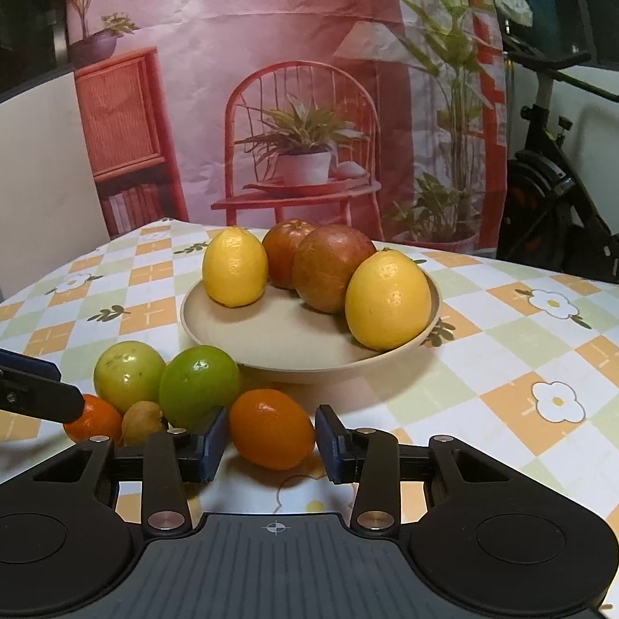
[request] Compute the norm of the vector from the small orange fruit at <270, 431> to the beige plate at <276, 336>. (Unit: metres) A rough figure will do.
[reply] ~0.13 m
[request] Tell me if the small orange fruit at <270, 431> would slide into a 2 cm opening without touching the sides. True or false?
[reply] False
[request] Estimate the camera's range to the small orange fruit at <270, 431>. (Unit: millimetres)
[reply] It's about 137 mm away.
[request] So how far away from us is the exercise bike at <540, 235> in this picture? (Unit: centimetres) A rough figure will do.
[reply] Maybe 94 cm.
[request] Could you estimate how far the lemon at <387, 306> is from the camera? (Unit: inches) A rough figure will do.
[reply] It's 8 in away.
